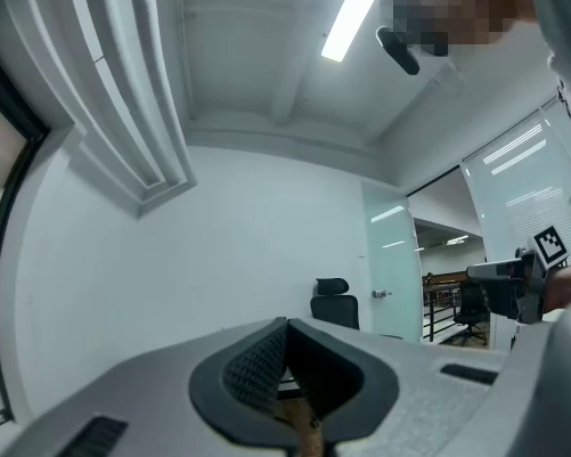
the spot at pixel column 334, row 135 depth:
2.48 m
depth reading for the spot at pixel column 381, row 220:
2.01 m
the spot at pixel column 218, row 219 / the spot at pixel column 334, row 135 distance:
2.17 m
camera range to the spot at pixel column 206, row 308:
1.30 m
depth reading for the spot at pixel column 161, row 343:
1.10 m
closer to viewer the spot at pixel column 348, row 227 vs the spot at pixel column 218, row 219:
the spot at pixel column 218, row 219
